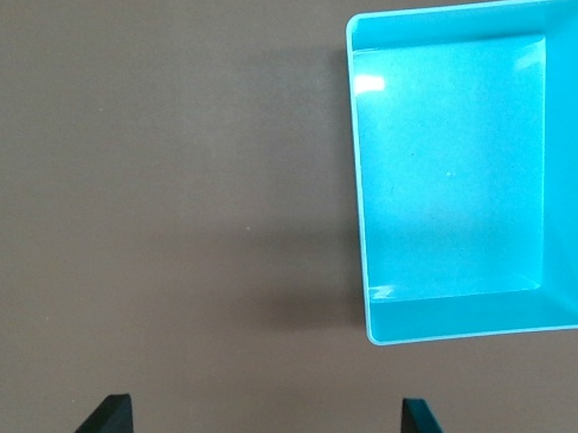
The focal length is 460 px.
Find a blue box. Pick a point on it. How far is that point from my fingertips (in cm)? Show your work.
Where the fingertips would meet: pixel (271, 409), depth ≈ 16.4 cm
Blue box: pixel (481, 102), depth ≈ 51.6 cm
Forward = object depth - fingertip depth = 51.6 - 16.4 = 35.2 cm
Right of the fingertips ≈ 21.5 cm
Down from the fingertips ≈ -21.9 cm
Straight-line distance = √(forward² + right² + down²) = √(35.2² + 21.5² + (-21.9)²) = 46.7 cm
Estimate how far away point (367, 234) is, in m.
0.547
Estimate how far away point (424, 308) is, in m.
0.538
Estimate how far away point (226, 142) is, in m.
0.528
